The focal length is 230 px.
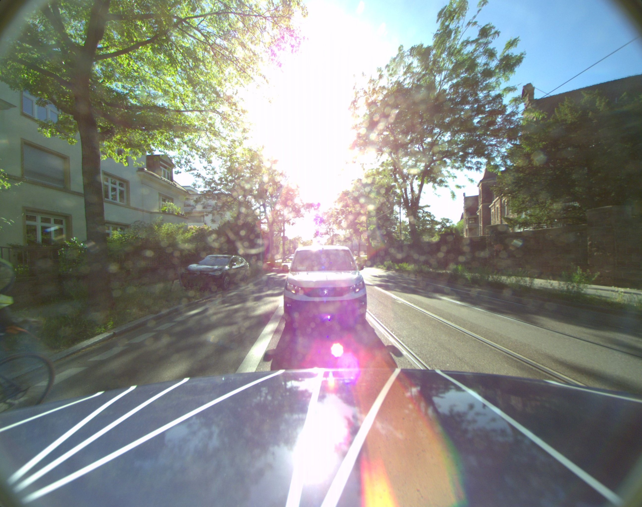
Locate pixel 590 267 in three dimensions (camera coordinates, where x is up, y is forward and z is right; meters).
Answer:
(-0.44, 8.32, 9.90)

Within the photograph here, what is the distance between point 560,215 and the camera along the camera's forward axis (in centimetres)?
1504

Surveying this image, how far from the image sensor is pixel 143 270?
11.0 metres

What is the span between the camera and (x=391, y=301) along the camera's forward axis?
7739mm

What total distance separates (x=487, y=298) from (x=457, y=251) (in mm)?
9069

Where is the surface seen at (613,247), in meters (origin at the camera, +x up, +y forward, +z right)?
(0.27, 7.71, 9.96)

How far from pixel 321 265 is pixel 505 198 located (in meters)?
16.9

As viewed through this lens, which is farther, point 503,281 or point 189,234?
point 189,234

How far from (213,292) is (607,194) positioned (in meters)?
22.0

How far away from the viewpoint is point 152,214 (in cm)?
1849

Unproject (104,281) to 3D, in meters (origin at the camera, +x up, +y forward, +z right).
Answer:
(-0.60, 5.42, -5.24)

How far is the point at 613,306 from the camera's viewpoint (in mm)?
5671

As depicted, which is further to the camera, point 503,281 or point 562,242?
point 562,242

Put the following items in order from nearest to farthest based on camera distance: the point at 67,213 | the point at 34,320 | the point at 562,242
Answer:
1. the point at 34,320
2. the point at 562,242
3. the point at 67,213

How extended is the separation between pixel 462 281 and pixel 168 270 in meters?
15.5

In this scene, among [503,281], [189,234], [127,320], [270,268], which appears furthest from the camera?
[270,268]

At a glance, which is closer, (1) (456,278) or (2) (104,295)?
(2) (104,295)

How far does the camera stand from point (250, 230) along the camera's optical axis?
99.6 feet

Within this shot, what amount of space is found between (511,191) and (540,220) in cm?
433

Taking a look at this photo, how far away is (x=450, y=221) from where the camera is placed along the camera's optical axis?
74678 millimetres

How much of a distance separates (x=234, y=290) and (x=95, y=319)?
20.4ft

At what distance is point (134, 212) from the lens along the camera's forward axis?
1687cm

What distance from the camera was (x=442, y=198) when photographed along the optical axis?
60.9 ft
